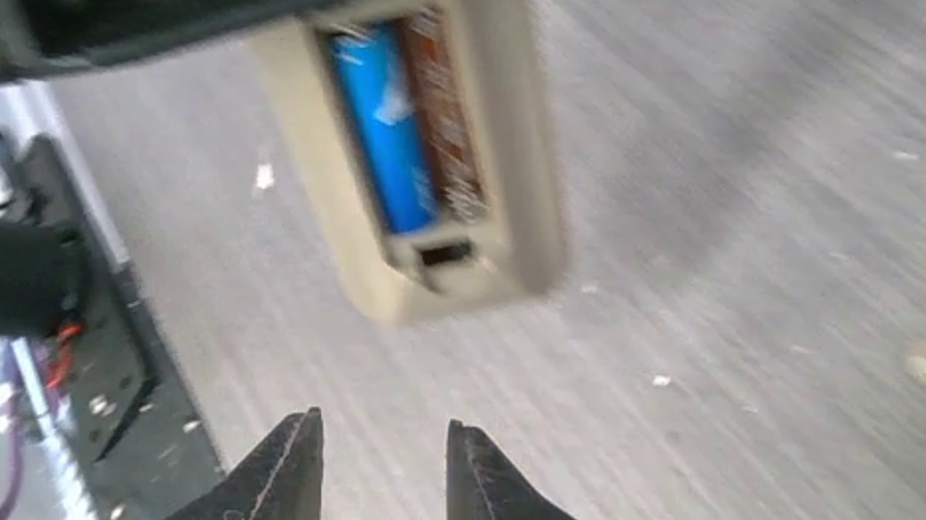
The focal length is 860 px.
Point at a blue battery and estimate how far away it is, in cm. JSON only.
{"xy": [365, 50], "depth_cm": 14.7}
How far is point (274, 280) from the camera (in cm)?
35.2
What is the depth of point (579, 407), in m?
0.248
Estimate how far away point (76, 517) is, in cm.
45.5
